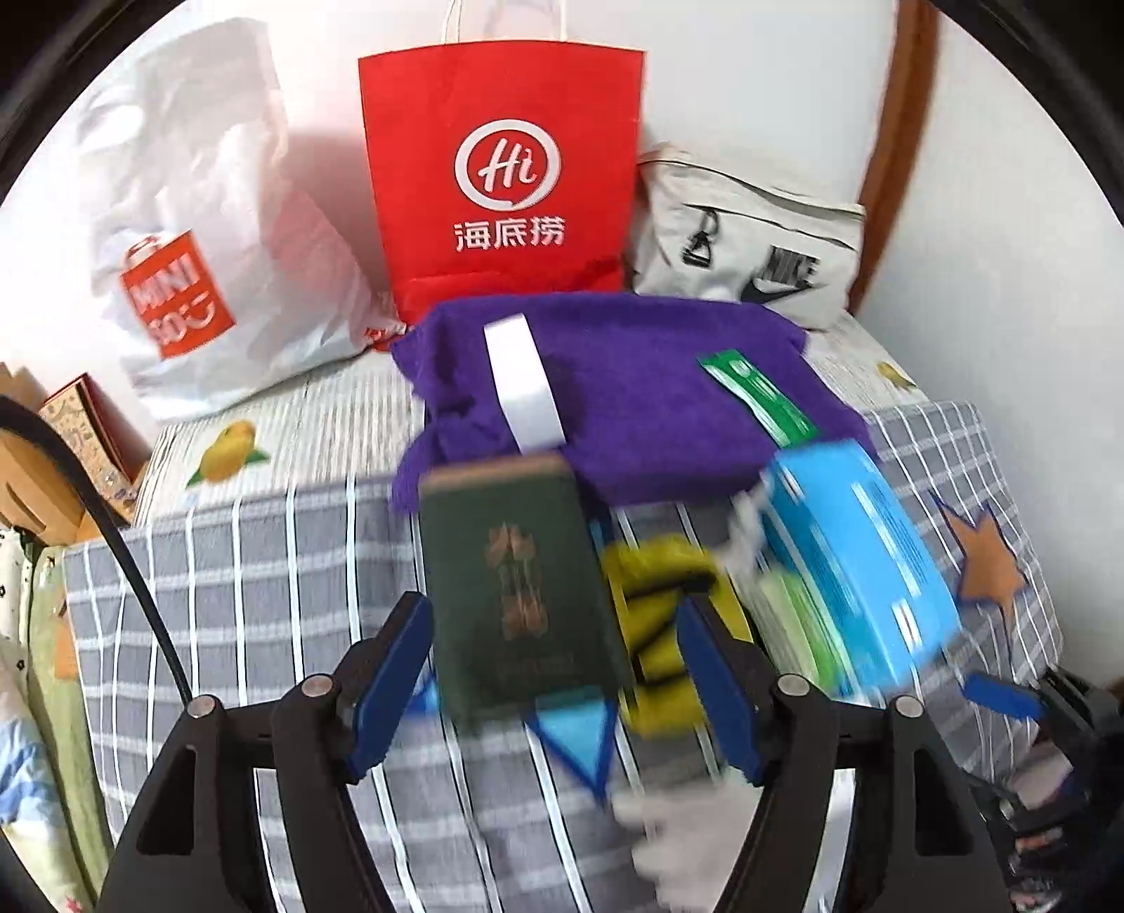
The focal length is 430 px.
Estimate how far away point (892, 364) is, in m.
0.45
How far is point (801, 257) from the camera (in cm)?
37.7
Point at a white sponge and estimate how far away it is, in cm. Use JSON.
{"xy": [523, 383], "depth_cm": 24.6}
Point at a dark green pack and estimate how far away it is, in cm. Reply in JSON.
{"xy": [520, 597], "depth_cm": 17.6}
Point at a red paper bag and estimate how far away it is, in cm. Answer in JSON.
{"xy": [503, 182], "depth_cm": 29.1}
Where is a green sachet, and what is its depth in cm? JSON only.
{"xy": [759, 403], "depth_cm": 33.7}
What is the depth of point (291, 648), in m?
0.20
